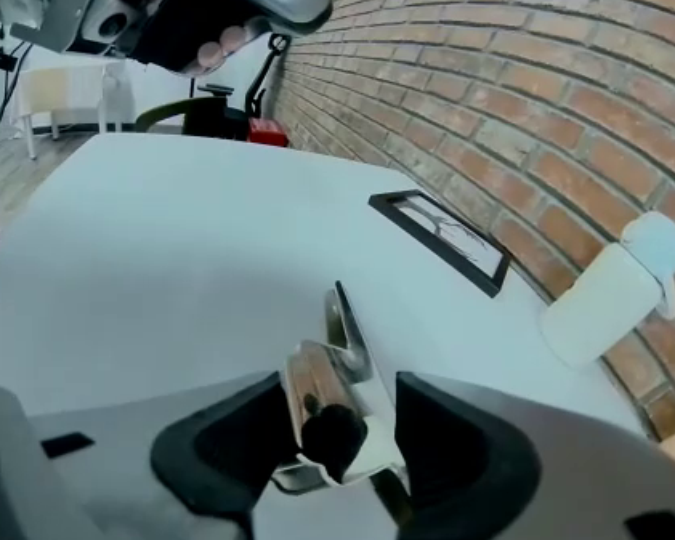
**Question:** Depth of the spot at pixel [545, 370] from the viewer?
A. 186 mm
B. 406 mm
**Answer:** A.

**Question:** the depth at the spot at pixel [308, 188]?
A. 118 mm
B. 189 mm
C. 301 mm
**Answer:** C.

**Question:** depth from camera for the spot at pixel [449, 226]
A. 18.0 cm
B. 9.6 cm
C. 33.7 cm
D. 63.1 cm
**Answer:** C.

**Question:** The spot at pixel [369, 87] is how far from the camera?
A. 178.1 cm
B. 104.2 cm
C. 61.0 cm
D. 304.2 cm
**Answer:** C.

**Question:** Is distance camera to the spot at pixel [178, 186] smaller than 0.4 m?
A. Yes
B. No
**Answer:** A.

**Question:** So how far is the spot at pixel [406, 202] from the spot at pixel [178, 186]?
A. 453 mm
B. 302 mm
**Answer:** B.

